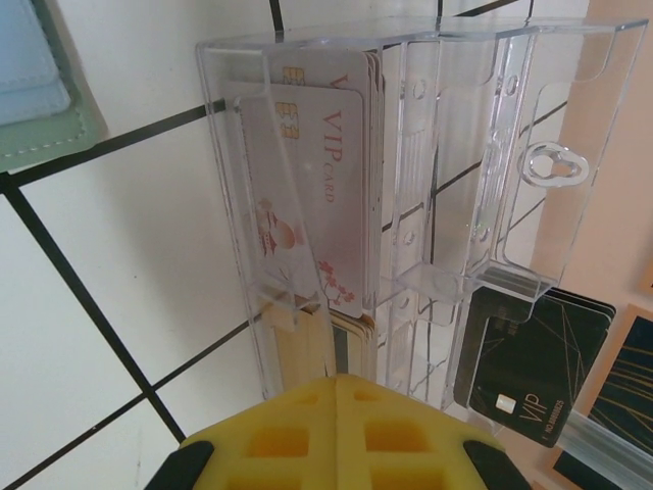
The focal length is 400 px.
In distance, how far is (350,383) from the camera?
0.085 meters

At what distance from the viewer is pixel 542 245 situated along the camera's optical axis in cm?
46.0

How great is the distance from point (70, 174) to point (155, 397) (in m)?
0.102

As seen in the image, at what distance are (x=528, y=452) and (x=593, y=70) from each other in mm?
505

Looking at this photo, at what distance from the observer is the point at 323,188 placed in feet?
0.440

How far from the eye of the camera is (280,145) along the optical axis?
0.135 m

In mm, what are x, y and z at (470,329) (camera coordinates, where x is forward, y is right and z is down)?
(190, 68, 38)

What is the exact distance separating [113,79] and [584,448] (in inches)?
27.07

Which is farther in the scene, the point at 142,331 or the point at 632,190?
the point at 632,190

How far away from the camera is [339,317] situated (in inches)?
6.40

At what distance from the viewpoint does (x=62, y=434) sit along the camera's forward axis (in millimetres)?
149

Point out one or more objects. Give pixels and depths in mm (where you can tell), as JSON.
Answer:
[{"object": "dark card", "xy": [525, 368], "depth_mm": 187}, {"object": "clear tray", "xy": [429, 204]}]

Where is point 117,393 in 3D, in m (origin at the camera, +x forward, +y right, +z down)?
(0.159, -0.083, 0.057)

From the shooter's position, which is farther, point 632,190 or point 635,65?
point 632,190

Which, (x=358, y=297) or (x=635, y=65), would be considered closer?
(x=358, y=297)

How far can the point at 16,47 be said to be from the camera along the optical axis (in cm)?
9.5

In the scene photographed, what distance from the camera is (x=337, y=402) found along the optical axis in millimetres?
76

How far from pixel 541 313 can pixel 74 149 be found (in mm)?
181
